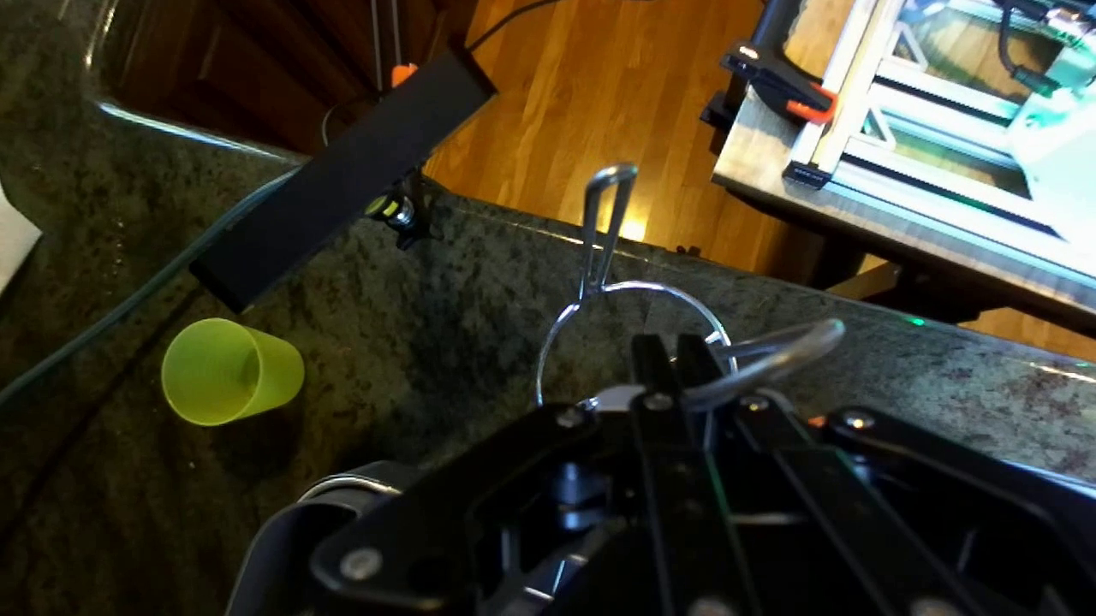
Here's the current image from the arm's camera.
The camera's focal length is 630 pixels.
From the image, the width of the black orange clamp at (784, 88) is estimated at 4.3 cm.
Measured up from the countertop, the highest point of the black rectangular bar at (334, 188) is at 23.1 cm.
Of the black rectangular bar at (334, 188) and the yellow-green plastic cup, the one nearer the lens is the black rectangular bar.
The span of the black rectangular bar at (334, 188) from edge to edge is 3.1 cm.
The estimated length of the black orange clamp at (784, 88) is 10.5 cm.
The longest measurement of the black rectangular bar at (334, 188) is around 16.7 cm.
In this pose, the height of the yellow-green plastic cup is 8.4 cm.
